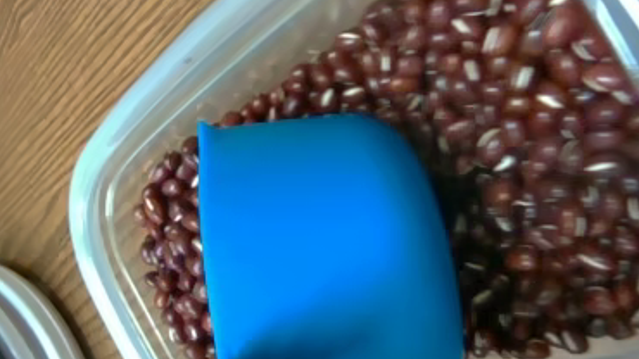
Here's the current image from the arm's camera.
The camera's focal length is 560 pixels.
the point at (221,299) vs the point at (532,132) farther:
the point at (532,132)
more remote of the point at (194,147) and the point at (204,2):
the point at (204,2)
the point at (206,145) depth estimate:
4.7 in
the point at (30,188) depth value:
11.9 in
